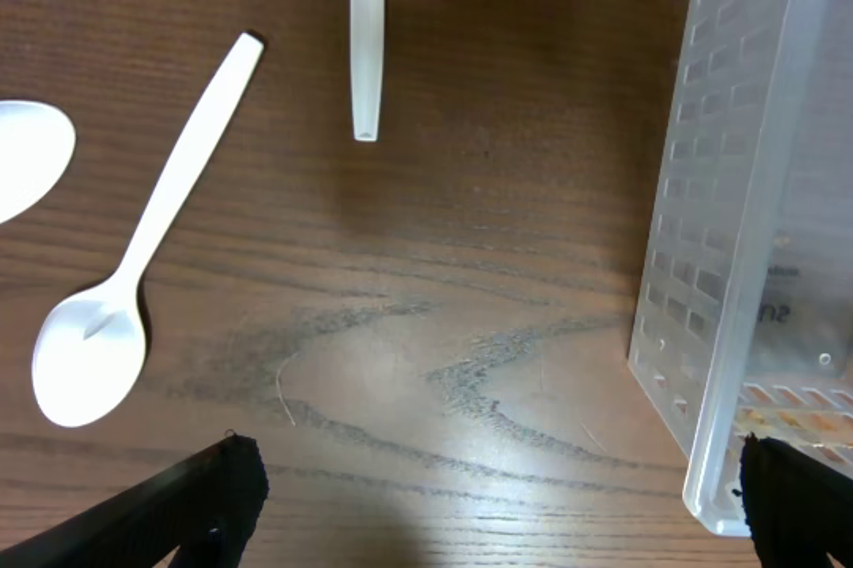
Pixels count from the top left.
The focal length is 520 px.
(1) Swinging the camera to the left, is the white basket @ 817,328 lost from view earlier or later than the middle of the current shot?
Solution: earlier
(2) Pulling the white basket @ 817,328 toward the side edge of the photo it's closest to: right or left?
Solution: right
